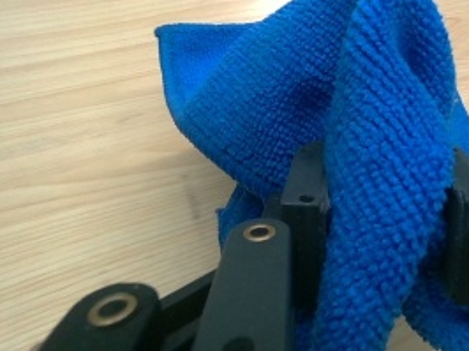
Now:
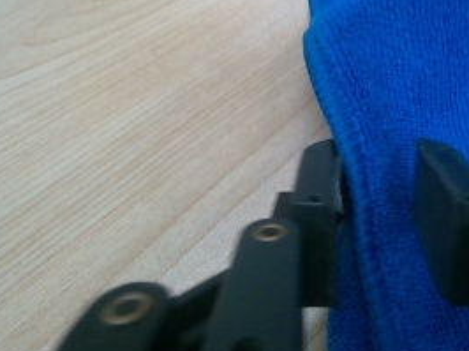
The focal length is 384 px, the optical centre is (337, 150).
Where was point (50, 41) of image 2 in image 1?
hidden
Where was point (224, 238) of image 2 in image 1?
hidden
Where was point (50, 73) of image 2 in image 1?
hidden
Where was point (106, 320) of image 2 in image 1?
on the gripper
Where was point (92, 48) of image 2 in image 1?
hidden
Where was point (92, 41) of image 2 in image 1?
hidden
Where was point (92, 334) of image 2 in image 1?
on the gripper
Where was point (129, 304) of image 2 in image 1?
on the gripper
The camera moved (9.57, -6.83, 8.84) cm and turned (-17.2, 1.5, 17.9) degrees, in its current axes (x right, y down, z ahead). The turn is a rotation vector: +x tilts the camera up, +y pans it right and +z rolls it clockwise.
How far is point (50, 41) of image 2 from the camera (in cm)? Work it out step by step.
In image 1: hidden, so can't triangulate
Estimated depth ≈ 15.1 cm
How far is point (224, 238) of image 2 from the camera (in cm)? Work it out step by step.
In image 1: hidden, so can't triangulate
Estimated depth ≈ 11.7 cm
